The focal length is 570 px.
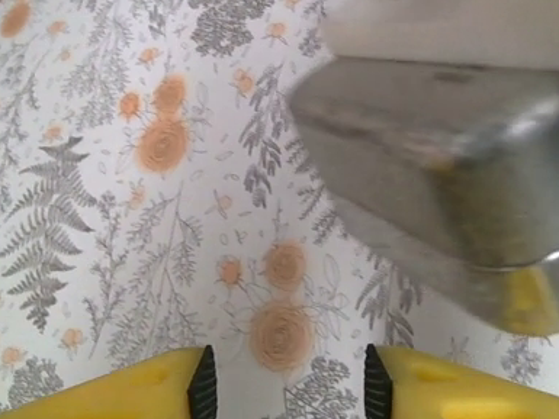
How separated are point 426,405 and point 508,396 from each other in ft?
0.036

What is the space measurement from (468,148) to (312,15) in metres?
0.383

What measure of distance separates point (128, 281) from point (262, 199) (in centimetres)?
11.4

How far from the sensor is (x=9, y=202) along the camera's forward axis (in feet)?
1.577

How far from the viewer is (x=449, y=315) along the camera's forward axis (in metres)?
0.305

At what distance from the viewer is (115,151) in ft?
1.457

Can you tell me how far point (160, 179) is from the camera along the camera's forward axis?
1.368 ft

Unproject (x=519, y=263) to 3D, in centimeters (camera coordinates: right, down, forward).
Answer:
(2.0, 0.4, 4.7)

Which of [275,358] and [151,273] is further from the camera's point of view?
[151,273]

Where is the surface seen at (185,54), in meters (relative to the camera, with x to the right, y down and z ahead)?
(-0.075, -0.124, 0.443)

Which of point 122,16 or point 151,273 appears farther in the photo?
point 122,16

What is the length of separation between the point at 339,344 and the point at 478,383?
0.835ft

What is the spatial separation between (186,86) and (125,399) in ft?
1.249

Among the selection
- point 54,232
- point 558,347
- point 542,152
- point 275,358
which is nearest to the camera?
point 542,152

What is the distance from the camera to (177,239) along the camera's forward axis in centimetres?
39.4

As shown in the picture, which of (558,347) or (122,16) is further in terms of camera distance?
(122,16)

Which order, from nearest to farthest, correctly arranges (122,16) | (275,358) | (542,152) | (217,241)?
(542,152)
(275,358)
(217,241)
(122,16)

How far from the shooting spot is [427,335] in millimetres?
307

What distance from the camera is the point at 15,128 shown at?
50.7cm

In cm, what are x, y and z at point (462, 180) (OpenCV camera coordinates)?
(1.4, -0.2, 4.4)

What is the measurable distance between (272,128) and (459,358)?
7.41 inches

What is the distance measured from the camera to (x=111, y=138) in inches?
17.75

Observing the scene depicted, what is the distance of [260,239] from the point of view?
0.367 meters
